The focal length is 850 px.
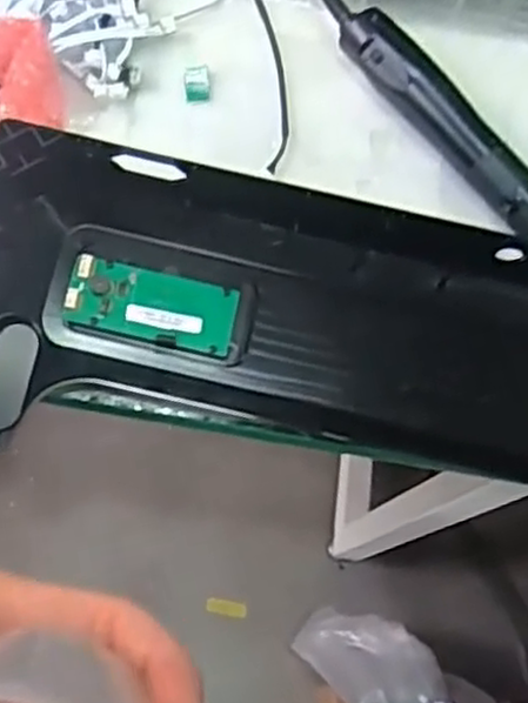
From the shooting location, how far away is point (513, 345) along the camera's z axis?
0.603 meters

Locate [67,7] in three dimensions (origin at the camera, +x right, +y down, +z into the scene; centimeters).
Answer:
(-14.3, -24.6, 61.8)

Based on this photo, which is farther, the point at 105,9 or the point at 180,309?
the point at 105,9

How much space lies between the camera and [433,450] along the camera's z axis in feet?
1.881

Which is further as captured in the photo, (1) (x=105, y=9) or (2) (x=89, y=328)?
(1) (x=105, y=9)

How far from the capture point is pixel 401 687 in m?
1.048

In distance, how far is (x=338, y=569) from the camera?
1.290 m

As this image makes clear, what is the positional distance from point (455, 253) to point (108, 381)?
235 mm

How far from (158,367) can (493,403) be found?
223 millimetres

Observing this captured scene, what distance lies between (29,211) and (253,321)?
6.40 inches

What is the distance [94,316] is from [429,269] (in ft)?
0.726

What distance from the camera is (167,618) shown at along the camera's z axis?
123.7 centimetres

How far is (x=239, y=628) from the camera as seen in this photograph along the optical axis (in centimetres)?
126.2

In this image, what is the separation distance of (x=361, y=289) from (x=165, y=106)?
0.195 metres

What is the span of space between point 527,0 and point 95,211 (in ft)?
1.203

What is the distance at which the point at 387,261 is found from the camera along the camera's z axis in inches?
22.84

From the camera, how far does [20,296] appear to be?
0.542 meters

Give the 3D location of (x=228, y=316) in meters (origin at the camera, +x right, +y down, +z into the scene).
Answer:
(-0.025, -0.022, 0.567)

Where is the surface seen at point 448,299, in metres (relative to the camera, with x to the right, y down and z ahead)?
(0.123, -0.034, 0.606)

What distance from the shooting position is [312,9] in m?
0.675
